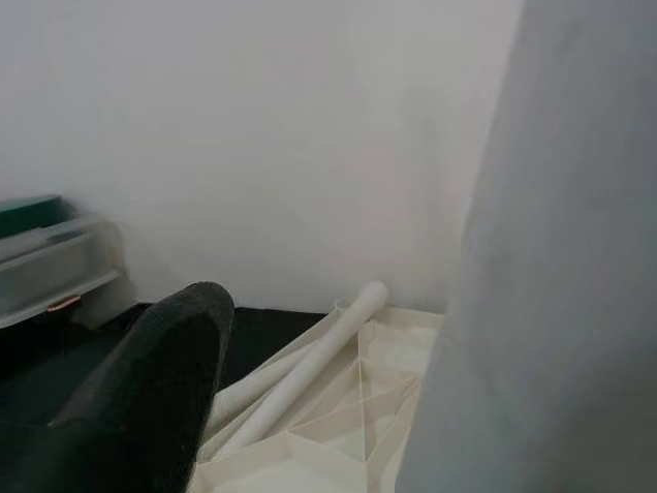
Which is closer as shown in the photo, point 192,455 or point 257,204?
point 192,455

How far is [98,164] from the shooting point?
822 millimetres

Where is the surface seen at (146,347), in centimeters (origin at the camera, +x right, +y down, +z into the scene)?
(-3.0, 1.7, 7.0)

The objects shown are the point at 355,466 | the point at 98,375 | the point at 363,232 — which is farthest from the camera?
the point at 363,232

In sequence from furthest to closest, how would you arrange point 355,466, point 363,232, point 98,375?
point 363,232 > point 355,466 > point 98,375

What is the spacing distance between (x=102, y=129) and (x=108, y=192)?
0.393ft

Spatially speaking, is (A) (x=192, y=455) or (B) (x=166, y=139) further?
(B) (x=166, y=139)

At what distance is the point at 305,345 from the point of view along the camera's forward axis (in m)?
0.665

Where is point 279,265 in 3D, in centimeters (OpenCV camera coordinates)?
(-9.2, 3.6, 80.1)

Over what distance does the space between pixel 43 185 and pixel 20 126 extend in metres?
0.120

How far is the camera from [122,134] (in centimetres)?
79.8

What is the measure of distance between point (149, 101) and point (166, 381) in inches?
32.45

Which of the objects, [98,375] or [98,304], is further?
[98,304]

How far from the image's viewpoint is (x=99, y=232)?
0.855m

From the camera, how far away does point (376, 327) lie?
73.8 centimetres

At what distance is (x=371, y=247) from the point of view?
739 mm

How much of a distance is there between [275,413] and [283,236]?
349 mm

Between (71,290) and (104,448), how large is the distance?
0.881 meters

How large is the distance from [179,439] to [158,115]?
0.814 metres

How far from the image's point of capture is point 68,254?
0.808m

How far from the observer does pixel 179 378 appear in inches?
2.84

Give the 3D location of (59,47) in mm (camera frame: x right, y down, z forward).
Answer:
(-503, -373, 793)

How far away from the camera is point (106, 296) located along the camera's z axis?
2.935ft
